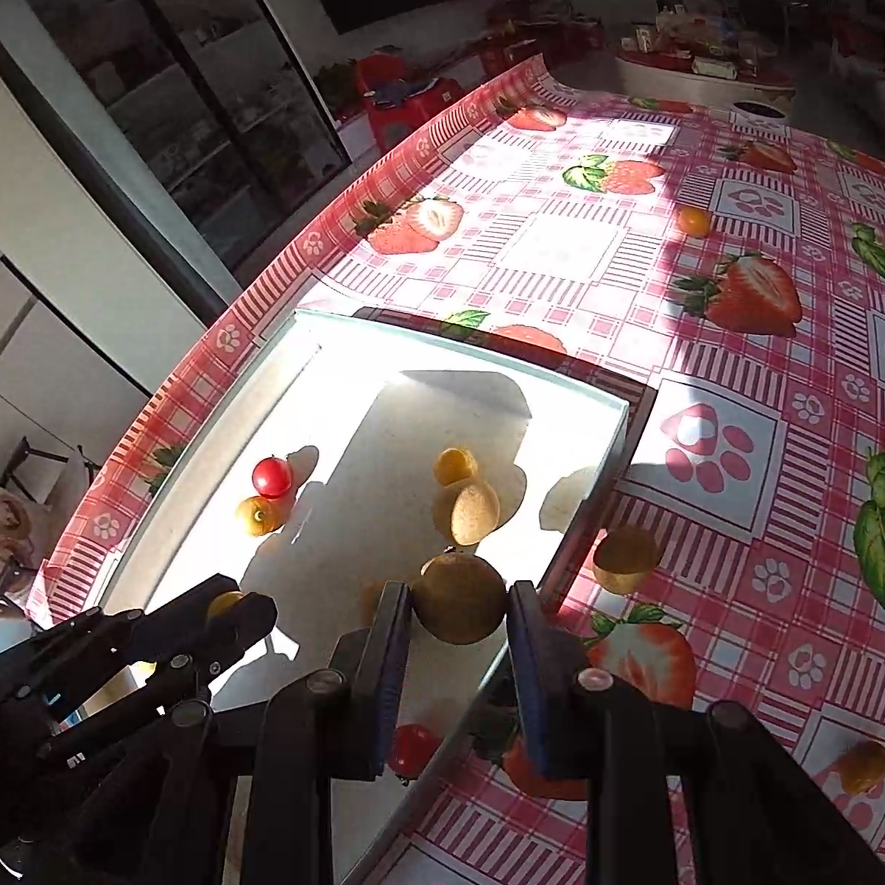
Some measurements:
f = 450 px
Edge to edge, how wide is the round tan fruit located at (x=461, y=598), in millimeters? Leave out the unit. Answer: 24
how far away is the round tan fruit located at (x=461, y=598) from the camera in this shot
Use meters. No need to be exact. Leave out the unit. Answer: 0.11
